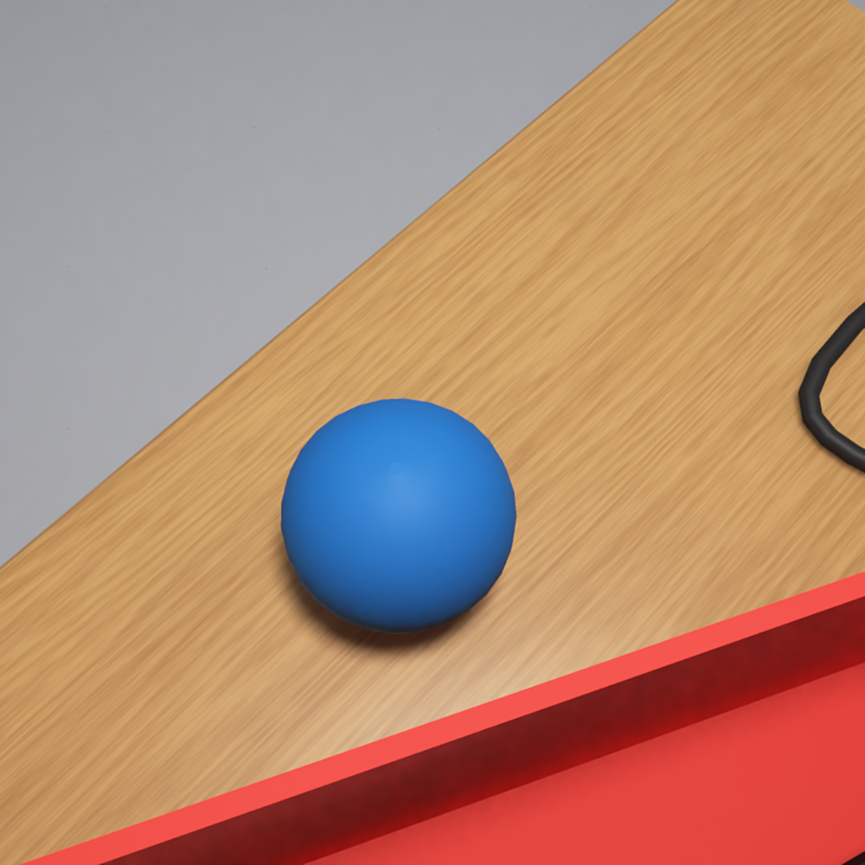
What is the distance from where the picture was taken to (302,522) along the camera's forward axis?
29.4cm

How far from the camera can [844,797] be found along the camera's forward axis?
313mm

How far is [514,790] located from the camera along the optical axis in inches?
12.35

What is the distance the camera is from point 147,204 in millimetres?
1313

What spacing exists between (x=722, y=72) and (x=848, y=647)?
0.245 metres

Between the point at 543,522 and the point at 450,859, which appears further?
the point at 543,522

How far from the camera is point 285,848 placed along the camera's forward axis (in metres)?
0.262

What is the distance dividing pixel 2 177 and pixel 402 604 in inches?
47.50

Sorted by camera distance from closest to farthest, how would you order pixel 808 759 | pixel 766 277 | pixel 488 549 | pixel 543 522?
pixel 488 549, pixel 808 759, pixel 543 522, pixel 766 277

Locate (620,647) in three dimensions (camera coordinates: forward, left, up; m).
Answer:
(0.334, -0.057, -0.065)

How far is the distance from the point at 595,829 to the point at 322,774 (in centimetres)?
13.4

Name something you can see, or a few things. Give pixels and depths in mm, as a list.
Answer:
- ball [398, 515]: 283 mm

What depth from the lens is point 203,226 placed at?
1300mm

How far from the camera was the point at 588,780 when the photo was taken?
0.315 m

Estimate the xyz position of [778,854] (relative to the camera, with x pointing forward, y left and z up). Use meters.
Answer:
(0.307, -0.096, -0.116)

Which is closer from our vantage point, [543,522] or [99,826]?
[99,826]

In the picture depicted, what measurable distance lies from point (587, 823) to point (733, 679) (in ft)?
0.244

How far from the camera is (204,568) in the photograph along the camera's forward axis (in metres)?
0.344
